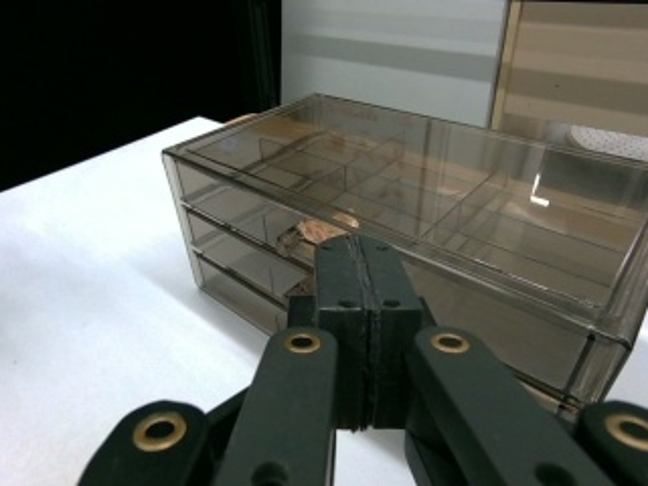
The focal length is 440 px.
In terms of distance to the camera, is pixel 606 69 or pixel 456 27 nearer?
pixel 606 69

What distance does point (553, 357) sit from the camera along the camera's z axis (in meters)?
0.142

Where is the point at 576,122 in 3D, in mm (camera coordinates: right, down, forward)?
(719, -344, 1266)

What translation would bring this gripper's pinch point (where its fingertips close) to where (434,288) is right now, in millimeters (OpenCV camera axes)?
(35, 10, 51)

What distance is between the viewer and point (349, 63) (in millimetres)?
1574

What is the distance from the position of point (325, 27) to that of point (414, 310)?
5.510 ft

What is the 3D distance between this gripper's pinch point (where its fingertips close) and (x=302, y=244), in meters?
0.093

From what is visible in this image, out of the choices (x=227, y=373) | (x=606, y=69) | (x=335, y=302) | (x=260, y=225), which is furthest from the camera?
(x=606, y=69)

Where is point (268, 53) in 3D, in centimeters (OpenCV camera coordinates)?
(-18.6, -63.4, 146.5)

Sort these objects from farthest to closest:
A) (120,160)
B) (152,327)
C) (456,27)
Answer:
(456,27)
(120,160)
(152,327)

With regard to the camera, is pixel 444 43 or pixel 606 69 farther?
pixel 444 43

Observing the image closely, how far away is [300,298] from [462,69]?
1439mm

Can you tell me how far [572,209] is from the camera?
0.760 feet

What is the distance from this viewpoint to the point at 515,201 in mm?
250

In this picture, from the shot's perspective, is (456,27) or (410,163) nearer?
(410,163)

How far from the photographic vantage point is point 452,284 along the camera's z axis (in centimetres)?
15.7

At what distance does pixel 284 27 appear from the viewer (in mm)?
1664

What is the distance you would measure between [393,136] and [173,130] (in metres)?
0.371

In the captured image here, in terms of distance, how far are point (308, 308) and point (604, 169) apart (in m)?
0.200

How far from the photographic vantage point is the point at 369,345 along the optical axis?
7.9cm

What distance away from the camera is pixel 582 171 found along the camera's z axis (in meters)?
0.226

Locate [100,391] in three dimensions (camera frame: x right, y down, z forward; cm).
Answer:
(-12.5, 8.3, 24.2)

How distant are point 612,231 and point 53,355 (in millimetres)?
322

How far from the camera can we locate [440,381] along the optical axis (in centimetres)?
6.2

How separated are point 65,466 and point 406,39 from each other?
147.9cm

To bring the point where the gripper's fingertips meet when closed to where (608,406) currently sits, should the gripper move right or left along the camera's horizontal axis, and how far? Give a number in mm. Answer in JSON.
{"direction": "right", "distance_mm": 31}

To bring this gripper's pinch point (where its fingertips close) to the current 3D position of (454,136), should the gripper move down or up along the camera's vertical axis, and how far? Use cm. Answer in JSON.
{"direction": "up", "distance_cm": 7.0}
